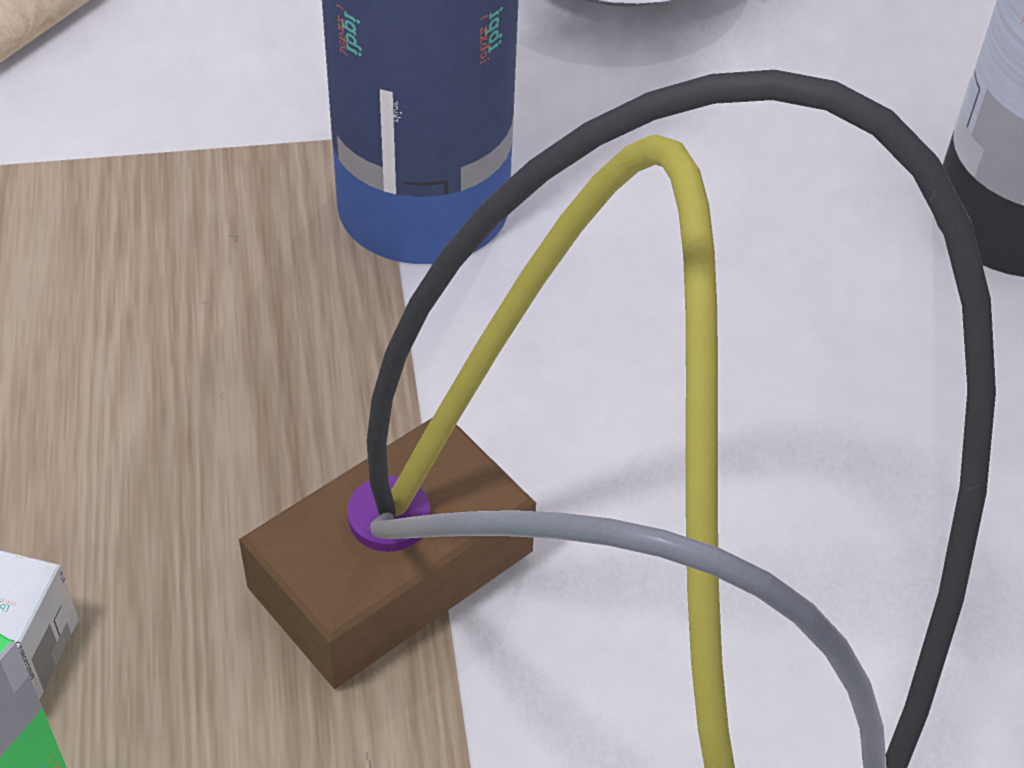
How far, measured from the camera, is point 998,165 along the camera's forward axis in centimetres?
66.4

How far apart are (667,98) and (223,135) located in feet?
1.416

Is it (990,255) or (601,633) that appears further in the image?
(990,255)

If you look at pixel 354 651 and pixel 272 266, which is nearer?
pixel 354 651

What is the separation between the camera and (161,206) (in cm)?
70.9

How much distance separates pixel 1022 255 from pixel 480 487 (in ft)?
0.888

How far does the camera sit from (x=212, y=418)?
25.05 inches

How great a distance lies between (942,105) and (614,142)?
0.160m

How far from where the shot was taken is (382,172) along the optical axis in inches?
25.75

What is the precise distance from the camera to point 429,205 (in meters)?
0.665

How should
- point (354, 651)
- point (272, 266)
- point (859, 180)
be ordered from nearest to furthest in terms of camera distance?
point (354, 651)
point (272, 266)
point (859, 180)

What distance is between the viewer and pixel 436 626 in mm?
581

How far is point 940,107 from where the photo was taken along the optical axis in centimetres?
76.7

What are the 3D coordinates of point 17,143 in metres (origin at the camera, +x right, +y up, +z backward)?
(-0.223, 0.108, -0.732)

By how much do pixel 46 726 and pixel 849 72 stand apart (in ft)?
1.719

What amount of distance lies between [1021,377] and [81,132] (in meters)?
0.425

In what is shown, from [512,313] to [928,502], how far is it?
0.210m

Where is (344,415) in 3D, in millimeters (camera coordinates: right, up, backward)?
(-66, -12, -639)

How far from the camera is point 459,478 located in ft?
1.898

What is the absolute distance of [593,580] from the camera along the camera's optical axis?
1.956 feet

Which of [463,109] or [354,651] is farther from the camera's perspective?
[463,109]

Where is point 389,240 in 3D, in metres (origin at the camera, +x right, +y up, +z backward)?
(-0.052, 0.060, -0.684)

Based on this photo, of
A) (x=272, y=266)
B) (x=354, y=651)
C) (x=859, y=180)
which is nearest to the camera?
(x=354, y=651)
